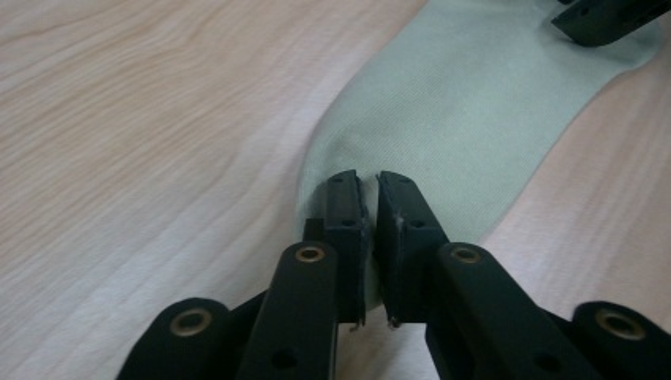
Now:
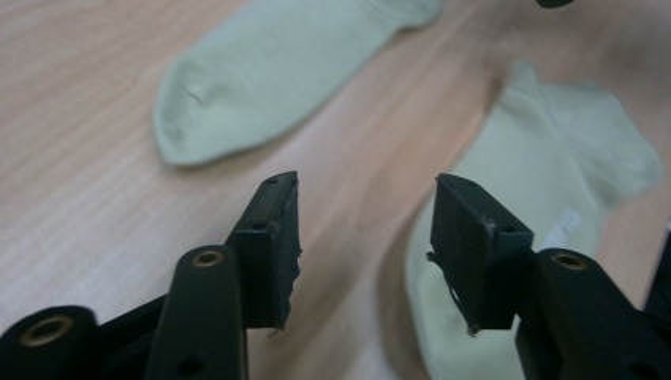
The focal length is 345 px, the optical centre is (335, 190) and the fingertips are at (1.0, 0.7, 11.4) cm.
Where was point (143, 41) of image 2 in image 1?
[239, 97]
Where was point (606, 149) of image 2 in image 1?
out of view
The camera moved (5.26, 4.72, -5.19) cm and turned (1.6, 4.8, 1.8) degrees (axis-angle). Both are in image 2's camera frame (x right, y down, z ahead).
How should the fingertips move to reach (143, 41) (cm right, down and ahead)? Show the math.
Match in image 1: (239, 97)
Lens distortion: small
Corrected for the turn = (239, 97) rotated by (-1.6, -4.8, -1.8) degrees = (205, 108)
Parallax in y = 108 - 41 = 67 px
Pixels from centre = 108 - 190 = -82 px
Depth = (focal length * move down - pixels from centre * move ahead) / parallax = (345 * 4.72 - (-82) * (-5.19)) / 67 = (1628.4 - 425.58) / 67 = 1202.82 / 67 = 18.0 cm
Right of the camera ≈ -10.2 cm
Down from the camera ≈ -7.8 cm
Offset = (right, down, depth) - fingertips = (-10.2, -7.8, 18.0) - (1.0, 0.7, 11.4) = (-11.2, -8.5, 6.6) cm
Would closing now pinch that exact spot? no
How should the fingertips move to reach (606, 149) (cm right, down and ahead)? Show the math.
Match in image 1: out of view, so can't triangulate
Depth by eye ≈ 18.3 cm
Right of the camera ≈ 14.6 cm
Down from the camera ≈ -2.2 cm
Offset = (right, down, depth) - fingertips = (14.6, -2.2, 18.3) - (1.0, 0.7, 11.4) = (13.6, -2.9, 6.9) cm
Would closing now pinch that exact spot? no
